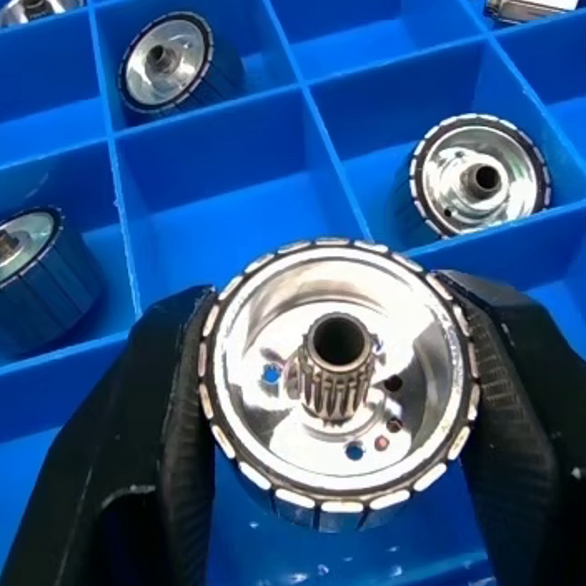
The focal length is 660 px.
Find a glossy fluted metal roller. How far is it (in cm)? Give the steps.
Pixel: (340, 390)
Edges: (250, 267), (426, 489)
Size in the image = sqrt((426 - 250)^2 + (489 - 267)^2) = 283 px
True size ≈ 3.8 cm
Depth = focal length * true size / size in the image = 660 * 3.8 / 283 = 8.9 cm
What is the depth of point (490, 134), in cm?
16.1
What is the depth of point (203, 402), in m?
0.087
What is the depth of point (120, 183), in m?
0.155
